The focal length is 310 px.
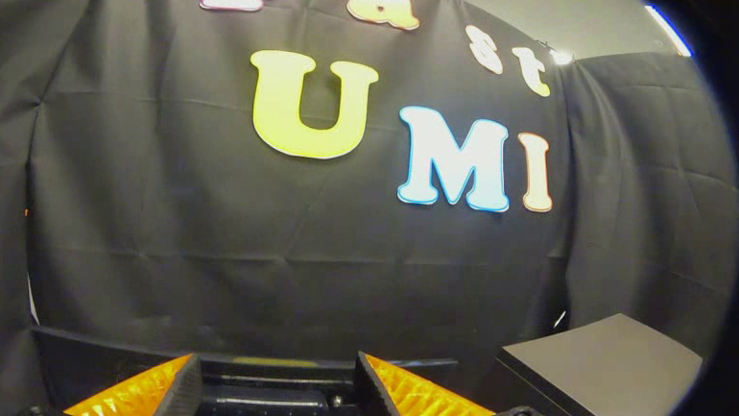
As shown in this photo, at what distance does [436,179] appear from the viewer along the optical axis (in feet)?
2.773

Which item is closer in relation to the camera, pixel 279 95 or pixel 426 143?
pixel 279 95

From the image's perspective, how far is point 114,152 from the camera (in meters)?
0.481

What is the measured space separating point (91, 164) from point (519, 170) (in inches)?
46.38

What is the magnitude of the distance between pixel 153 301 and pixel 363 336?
1.751 feet

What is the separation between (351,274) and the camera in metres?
0.751

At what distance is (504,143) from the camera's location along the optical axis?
94.6 cm

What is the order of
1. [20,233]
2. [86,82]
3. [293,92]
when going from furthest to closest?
[293,92], [86,82], [20,233]

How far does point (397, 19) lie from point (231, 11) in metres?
0.508

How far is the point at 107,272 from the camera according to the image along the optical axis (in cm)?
46.3

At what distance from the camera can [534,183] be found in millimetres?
993

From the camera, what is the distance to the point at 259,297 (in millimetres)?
660

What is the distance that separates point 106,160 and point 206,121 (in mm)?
245

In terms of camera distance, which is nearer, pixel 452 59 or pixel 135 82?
pixel 135 82

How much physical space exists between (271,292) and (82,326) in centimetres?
46.2

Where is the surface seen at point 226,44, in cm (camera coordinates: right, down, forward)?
(-31.2, -48.0, 62.3)

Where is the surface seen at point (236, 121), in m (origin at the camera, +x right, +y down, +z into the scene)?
(-0.288, -0.234, 0.646)

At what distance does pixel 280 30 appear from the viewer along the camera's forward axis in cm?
69.7

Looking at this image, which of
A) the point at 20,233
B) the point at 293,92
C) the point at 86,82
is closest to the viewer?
the point at 20,233

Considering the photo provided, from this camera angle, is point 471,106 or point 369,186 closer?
point 369,186

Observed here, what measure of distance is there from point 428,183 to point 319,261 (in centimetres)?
37.1

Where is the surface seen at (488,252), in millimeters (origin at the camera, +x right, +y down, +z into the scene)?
(368, 140, 905)

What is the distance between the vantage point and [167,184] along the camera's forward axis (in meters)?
0.561
